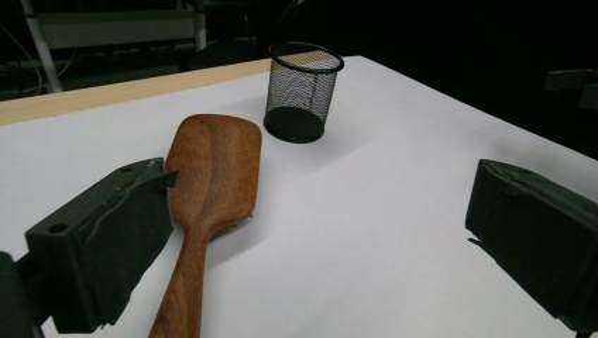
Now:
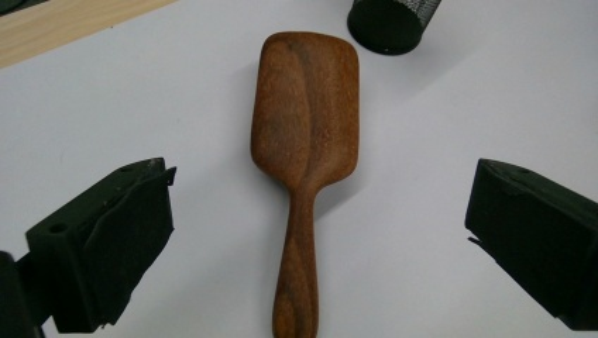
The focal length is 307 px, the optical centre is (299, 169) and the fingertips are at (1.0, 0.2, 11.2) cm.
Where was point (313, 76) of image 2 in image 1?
[219, 141]
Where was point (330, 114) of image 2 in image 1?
[230, 168]
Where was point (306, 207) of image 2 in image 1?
[198, 242]
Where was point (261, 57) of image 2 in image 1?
[178, 130]
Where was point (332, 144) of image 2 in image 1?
[229, 189]
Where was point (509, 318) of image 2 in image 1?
out of view
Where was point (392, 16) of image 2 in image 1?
[297, 116]
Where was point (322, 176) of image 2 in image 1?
[216, 215]
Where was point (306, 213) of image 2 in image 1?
[197, 247]
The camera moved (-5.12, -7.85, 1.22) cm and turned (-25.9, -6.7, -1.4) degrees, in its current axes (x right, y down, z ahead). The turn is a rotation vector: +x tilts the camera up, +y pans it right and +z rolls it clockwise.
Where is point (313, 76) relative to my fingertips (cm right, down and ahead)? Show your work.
In image 1: (219, 141)
Lens distortion: small
With the camera's turn undone = (219, 141) rotated by (25.9, 6.7, 1.4) degrees = (250, -15)
Shift in y = -15 - 76 = -91 px
Pixels from centre = -15 - 169 = -184 px
Depth = (focal length * move down - pixels from centre * move ahead) / shift = (307 * (-7.85) - (-184) * 1.22) / (-91) = (-2409.95 - (-224.48)) / (-91) = -2185.47 / (-91) = 24.0 cm
Right of the camera = (x - centre x) * depth / focal length = (313 - 299) * 24.0 / 307 = 1.1 cm
Down from the camera = (y - centre y) * depth / focal length = (76 - 169) * 24.0 / 307 = -7.3 cm
Offset = (right, down, depth) - fingertips = (1.1, -7.3, 24.0) - (1.0, 0.2, 11.2) = (0.1, -7.5, 12.8) cm
Is that point where the fingertips would close? no
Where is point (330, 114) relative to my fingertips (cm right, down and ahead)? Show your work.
In image 1: (230, 168)
Lens distortion: small
With the camera's turn undone = (230, 168) rotated by (25.9, 6.7, 1.4) degrees = (264, 19)
Shift in y = 19 - 114 = -95 px
Pixels from centre = 19 - 169 = -150 px
Depth = (focal length * move down - pixels from centre * move ahead) / shift = (307 * (-7.85) - (-150) * 1.22) / (-95) = (-2409.95 - (-183)) / (-95) = -2226.95 / (-95) = 23.4 cm
Right of the camera = (x - centre x) * depth / focal length = (330 - 299) * 23.4 / 307 = 2.4 cm
Down from the camera = (y - centre y) * depth / focal length = (114 - 169) * 23.4 / 307 = -4.2 cm
Offset = (right, down, depth) - fingertips = (2.4, -4.2, 23.4) - (1.0, 0.2, 11.2) = (1.4, -4.4, 12.2) cm
Is that point where the fingertips would close? no
